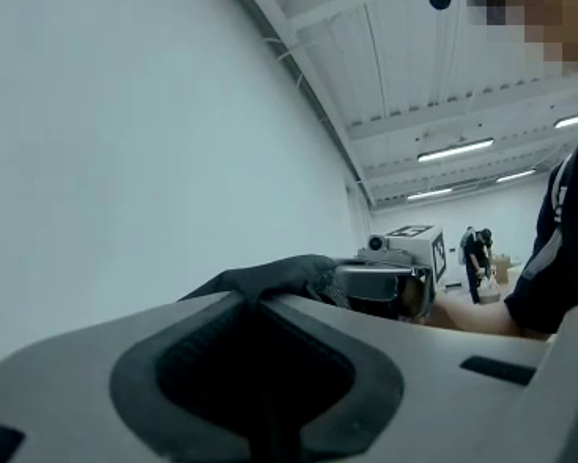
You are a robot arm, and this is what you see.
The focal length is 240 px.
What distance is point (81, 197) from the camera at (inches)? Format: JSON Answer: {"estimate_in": 12.6}
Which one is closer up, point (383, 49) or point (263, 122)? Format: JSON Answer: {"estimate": "point (263, 122)"}
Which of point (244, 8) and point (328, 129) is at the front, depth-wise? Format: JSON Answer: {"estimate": "point (244, 8)"}
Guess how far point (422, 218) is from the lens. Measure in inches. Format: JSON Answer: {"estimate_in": 215.2}
